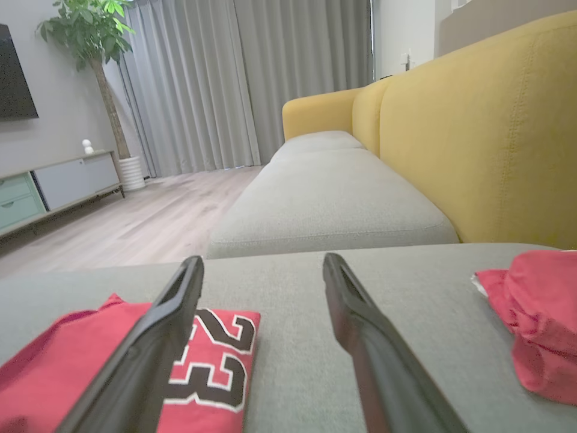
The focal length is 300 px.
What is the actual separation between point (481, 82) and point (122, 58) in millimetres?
4078

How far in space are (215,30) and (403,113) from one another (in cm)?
303.5

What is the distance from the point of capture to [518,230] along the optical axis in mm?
545

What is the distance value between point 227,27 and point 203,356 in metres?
3.80

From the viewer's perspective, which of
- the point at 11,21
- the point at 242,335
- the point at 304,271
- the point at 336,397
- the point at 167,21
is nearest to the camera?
the point at 336,397

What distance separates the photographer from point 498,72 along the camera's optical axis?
21.02 inches

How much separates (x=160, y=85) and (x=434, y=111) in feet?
11.82

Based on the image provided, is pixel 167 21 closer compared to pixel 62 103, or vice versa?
pixel 62 103

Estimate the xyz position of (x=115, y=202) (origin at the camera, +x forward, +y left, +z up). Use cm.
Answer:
(272.9, 166.8, 13.5)

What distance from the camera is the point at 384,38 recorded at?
2660mm

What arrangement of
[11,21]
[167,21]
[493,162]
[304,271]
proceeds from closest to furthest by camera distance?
[304,271] < [493,162] < [11,21] < [167,21]

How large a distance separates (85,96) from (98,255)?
2.26 meters

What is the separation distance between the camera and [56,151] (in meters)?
2.51

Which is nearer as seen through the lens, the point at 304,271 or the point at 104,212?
the point at 304,271

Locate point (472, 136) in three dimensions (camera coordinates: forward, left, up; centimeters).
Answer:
(60.1, -34.5, 15.0)

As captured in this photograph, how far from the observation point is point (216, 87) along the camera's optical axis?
3497mm

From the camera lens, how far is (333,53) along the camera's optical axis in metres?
3.31

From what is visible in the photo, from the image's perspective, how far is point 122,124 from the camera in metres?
3.48

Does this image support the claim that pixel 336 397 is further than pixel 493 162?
No

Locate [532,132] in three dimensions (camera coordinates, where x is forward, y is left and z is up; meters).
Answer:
(0.496, -0.379, 0.130)

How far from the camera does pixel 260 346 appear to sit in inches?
10.52

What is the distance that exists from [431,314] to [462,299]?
1.75 inches

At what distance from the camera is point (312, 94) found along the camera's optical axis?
3.44 meters
